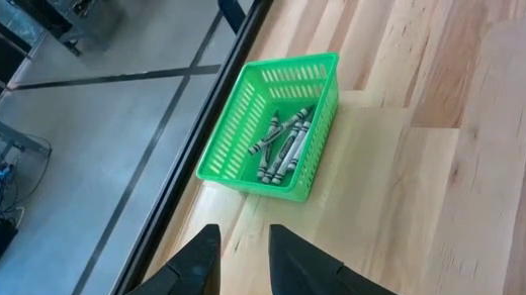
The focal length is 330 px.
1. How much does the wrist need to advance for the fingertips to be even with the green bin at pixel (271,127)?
280 mm
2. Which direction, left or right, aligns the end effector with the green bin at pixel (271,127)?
Right
